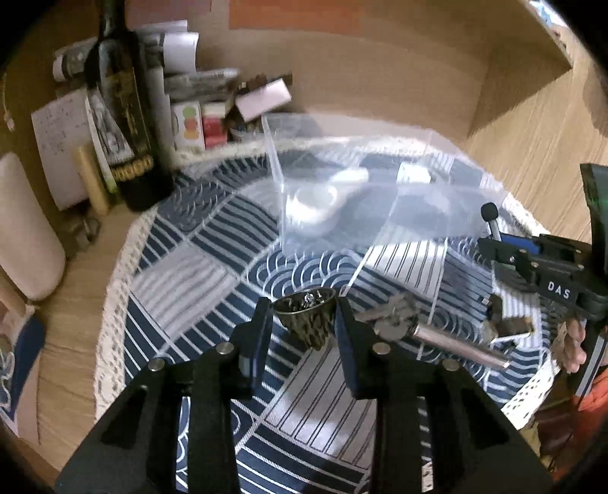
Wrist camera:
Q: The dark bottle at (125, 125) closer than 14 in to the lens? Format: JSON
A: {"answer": true}
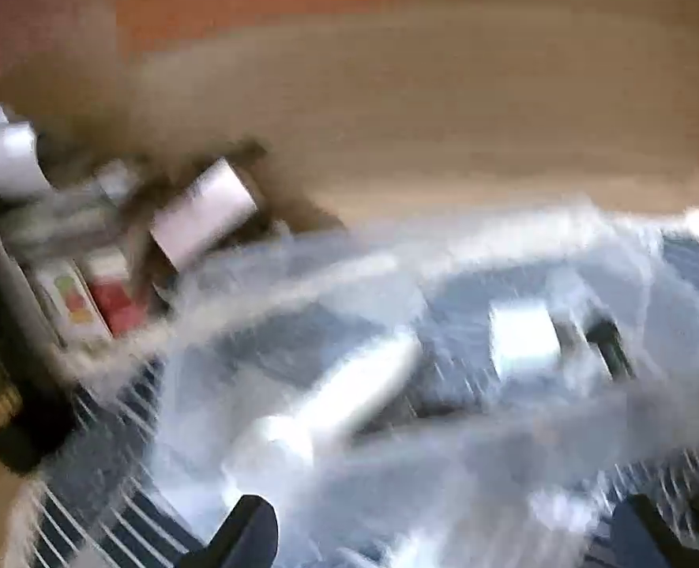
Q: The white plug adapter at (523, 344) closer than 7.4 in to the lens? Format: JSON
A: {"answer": false}
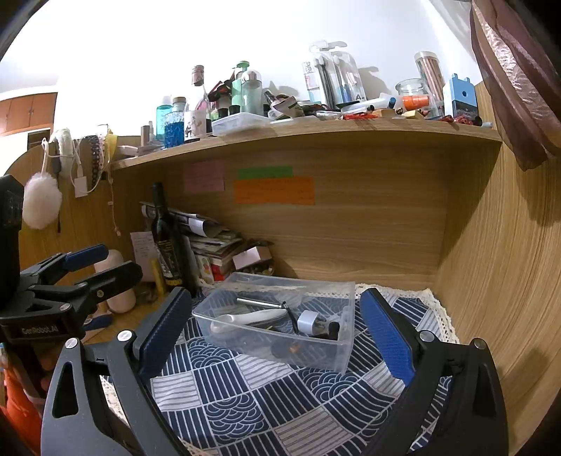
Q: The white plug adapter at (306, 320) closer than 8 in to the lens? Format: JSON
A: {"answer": false}
